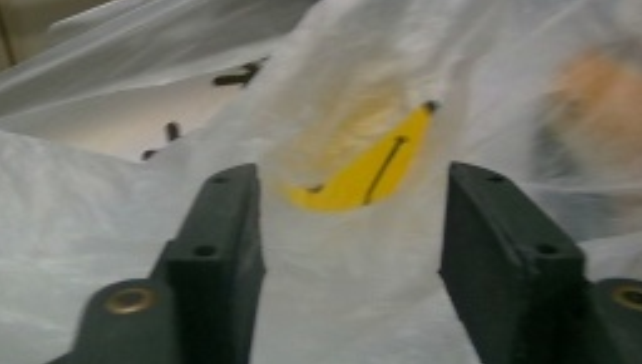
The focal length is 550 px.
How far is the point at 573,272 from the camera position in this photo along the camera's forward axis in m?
0.070

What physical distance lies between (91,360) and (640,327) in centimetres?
6.0

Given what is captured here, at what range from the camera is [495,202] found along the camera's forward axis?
8.5cm

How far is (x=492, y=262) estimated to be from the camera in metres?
0.079

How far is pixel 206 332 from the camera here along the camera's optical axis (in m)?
0.076

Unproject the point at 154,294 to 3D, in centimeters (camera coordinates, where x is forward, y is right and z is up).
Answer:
(7.0, -2.2, -1.5)

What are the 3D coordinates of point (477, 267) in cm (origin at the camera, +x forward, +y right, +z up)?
(8.5, 2.4, -1.3)

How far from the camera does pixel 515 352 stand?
0.241ft

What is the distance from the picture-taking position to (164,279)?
7.4 centimetres

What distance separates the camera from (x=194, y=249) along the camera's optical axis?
0.077 m

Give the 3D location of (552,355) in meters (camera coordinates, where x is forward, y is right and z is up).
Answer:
(0.073, 0.030, -0.023)

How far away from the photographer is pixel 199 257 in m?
0.075

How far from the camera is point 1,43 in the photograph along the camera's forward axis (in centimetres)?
127.6
